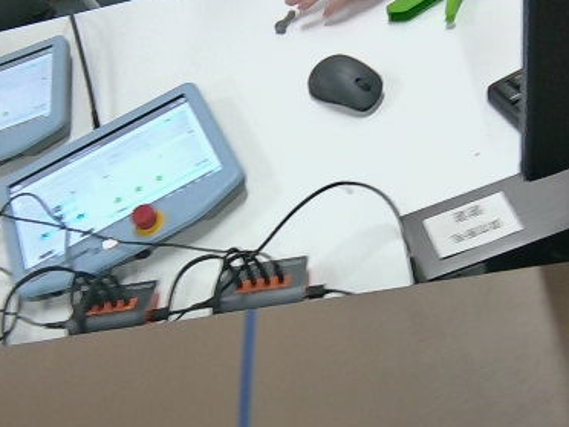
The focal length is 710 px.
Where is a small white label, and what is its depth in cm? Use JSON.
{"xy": [488, 219], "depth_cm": 65.6}
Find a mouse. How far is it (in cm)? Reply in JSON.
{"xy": [344, 81], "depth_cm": 87.5}
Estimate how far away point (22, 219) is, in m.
0.87
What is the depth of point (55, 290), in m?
0.79
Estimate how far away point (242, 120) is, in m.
0.92
